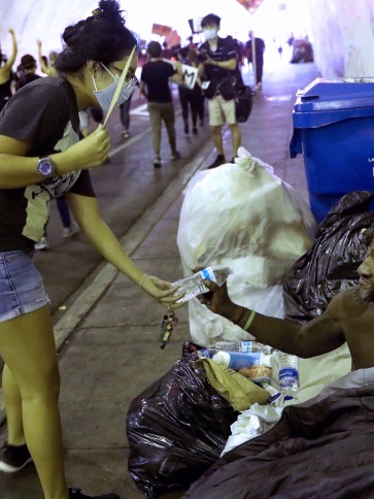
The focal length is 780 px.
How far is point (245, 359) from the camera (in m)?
3.691
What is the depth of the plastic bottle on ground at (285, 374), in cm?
365.2
